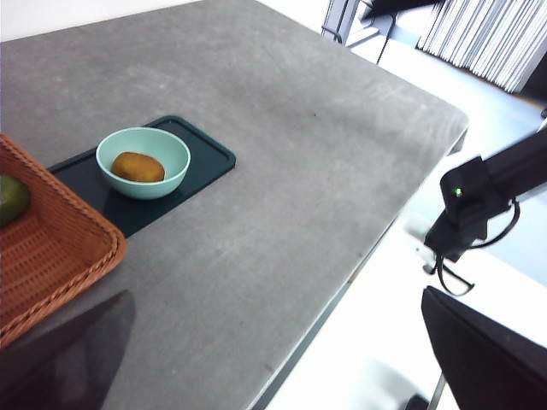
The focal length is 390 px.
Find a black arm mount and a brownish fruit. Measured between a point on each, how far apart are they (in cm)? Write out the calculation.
Black arm mount: at (479, 188), depth ≈ 50.6 cm
Brownish fruit: at (135, 166), depth ≈ 52.8 cm
Offset in the image plane ≈ 45.6 cm
Depth offset = 52.8 - 50.6 = 2.2 cm
Total distance = √(offset in the image plane² + depth offset²) = √(45.6² + 2.2²) = 45.7 cm
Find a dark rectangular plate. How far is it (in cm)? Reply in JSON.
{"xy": [214, 160], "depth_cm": 64.3}
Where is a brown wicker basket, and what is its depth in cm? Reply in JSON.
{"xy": [61, 247], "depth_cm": 46.4}
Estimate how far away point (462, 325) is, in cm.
9.7
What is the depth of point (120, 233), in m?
0.430
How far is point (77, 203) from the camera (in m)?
0.444
